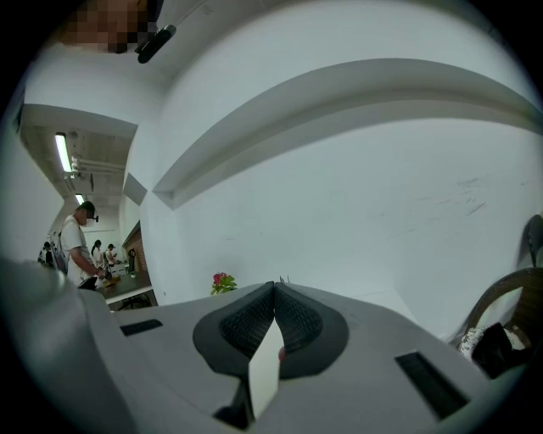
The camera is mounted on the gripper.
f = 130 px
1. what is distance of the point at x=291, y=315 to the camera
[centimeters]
8.1 cm
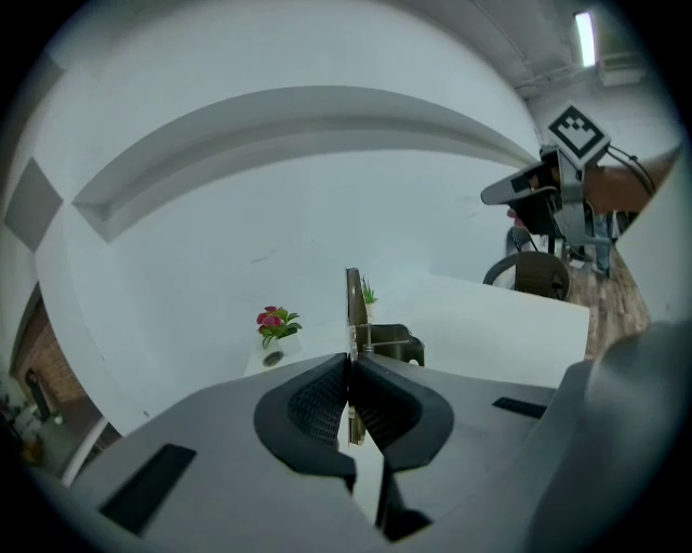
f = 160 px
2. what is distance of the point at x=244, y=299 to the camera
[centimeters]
48.7 cm
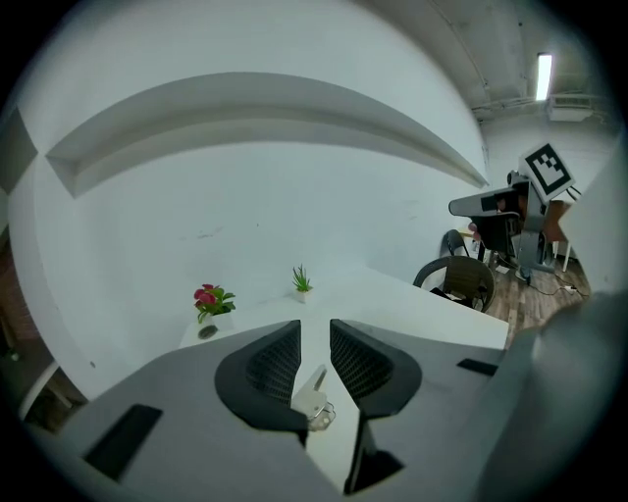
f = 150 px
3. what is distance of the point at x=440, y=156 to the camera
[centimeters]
100.9 cm
